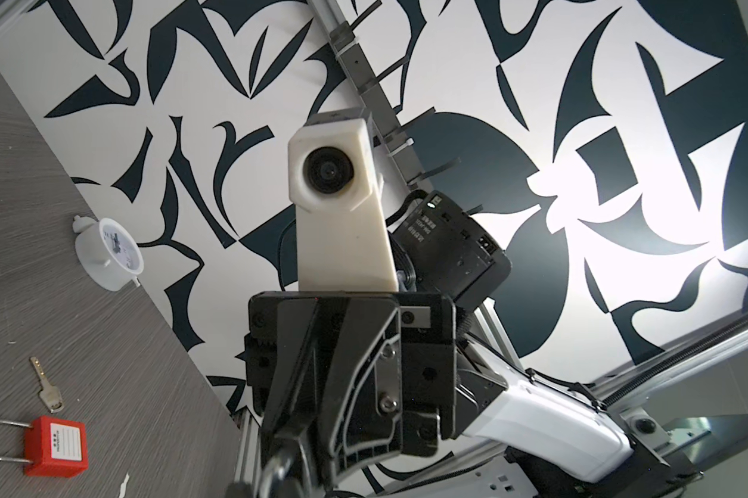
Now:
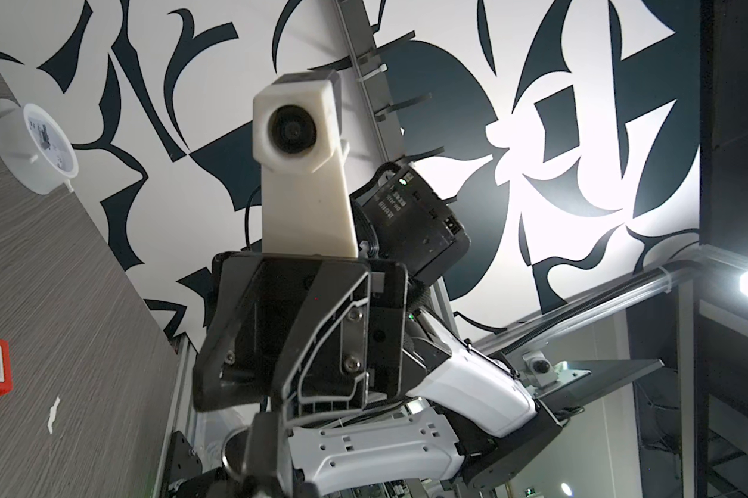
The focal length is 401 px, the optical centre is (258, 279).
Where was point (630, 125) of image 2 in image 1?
[694, 156]
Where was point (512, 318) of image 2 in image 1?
[599, 372]
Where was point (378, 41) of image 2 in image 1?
[401, 120]
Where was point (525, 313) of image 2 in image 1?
[613, 365]
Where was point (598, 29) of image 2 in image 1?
[631, 71]
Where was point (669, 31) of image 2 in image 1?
[716, 59]
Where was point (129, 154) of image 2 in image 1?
[186, 246]
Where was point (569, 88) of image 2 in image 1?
[612, 130]
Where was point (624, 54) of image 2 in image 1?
[668, 89]
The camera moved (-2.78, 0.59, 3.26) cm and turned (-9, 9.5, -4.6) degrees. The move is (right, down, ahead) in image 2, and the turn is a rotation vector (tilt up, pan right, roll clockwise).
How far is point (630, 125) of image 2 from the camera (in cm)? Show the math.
In image 1: (694, 156)
Lens distortion: small, but non-square pixels can throw off triangulation
Depth by eye: about 63.9 cm
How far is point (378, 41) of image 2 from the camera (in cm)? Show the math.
In image 1: (401, 120)
Lens distortion: small, but non-square pixels can throw off triangulation
Depth by eye: about 57.1 cm
